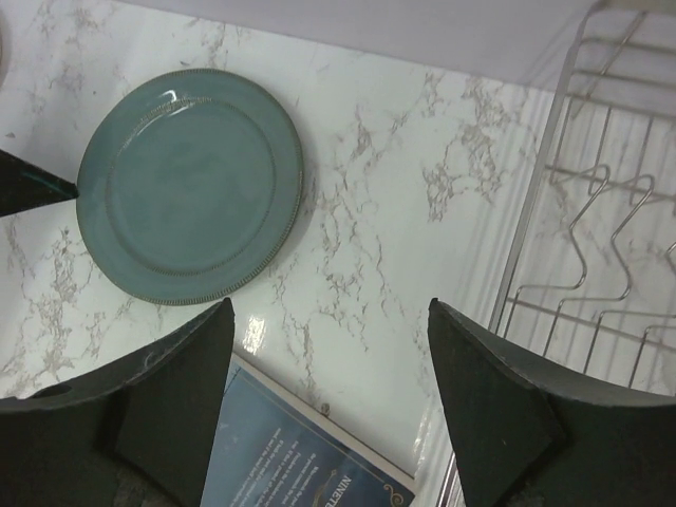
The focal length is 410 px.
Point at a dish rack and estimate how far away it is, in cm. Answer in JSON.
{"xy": [587, 290], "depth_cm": 32.8}
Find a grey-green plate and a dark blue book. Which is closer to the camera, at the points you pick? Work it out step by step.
Grey-green plate: at (191, 176), depth ≈ 39.4 cm
Dark blue book: at (280, 454), depth ≈ 32.7 cm
Depths: 32.7 < 39.4
Closer: dark blue book
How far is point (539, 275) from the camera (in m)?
0.336
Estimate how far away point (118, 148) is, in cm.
39.6
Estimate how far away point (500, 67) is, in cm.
34.7
